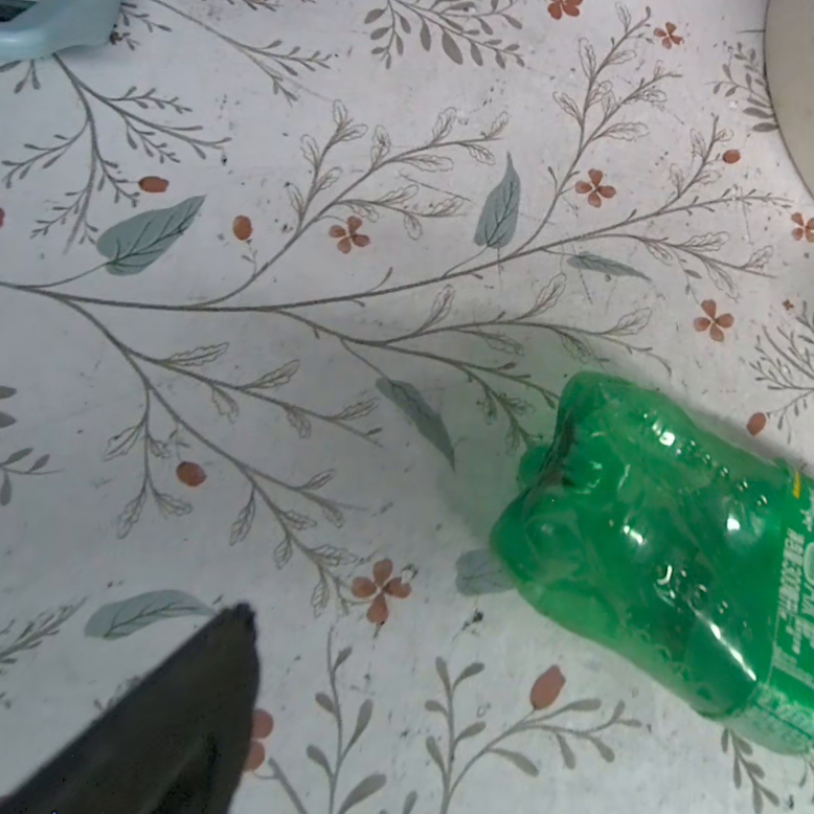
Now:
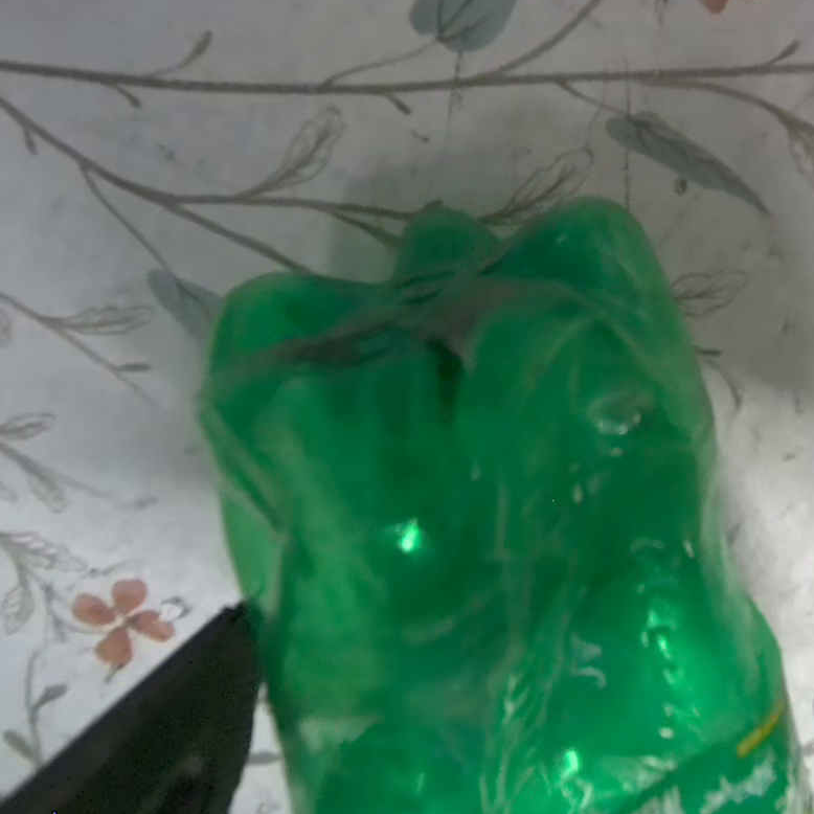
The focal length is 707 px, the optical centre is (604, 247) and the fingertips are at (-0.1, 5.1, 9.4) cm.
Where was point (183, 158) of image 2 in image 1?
[386, 323]
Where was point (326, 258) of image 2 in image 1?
[458, 351]
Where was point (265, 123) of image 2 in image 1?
[420, 299]
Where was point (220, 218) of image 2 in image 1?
[406, 345]
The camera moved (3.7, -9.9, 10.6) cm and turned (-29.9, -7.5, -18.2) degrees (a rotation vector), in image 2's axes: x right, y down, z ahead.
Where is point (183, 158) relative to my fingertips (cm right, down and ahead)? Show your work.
Match in image 1: (386, 323)
Lens distortion: small
With the camera's turn undone = (386, 323) rotated by (29.9, 7.5, 18.2) degrees = (515, -121)
Parallax in x = 515 − 183 = 332 px
Pixels from centre = 515 − 604 = -89 px
Depth = (focal length × move right − pixels from centre × move ahead) / parallax = (707 × 3.7 − (-89) × 10.6) / 332 = (2615.9 − (-943.4)) / 332 = 3559.3 / 332 = 10.7 cm
Right of the camera = (x − centre x) × depth / focal length = (183 − 604) × 10.7 / 707 = -6.4 cm
Down from the camera = (y − centre y) × depth / focal length = (158 − 247) × 10.7 / 707 = -1.3 cm
Offset = (right, down, depth) − fingertips = (-6.4, -1.3, 10.7) − (-0.1, 5.1, 9.4) = (-6.3, -6.4, 1.3) cm
Between the fingers? no
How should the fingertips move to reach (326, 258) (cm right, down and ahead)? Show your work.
Match in image 1: (458, 351)
Lens distortion: small
With the camera's turn undone = (458, 351) rotated by (29.9, 7.5, 18.2) degrees = (581, -65)
Parallax in y = -65 − 258 = -323 px
Pixels from centre = -65 − 247 = -312 px
Depth = (focal length × move down − pixels from centre × move ahead) / parallax = (707 × (-9.9) − (-312) × 10.6) / (-323) = (-6999.3 − (-3307.2)) / (-323) = -3692.1 / (-323) = 11.4 cm
Right of the camera = (x − centre x) × depth / focal length = (326 − 604) × 11.4 / 707 = -4.5 cm
Down from the camera = (y − centre y) × depth / focal length = (258 − 247) × 11.4 / 707 = 0.2 cm
Offset = (right, down, depth) − fingertips = (-4.5, 0.2, 11.4) − (-0.1, 5.1, 9.4) = (-4.4, -4.9, 2.0) cm
Between the fingers? no
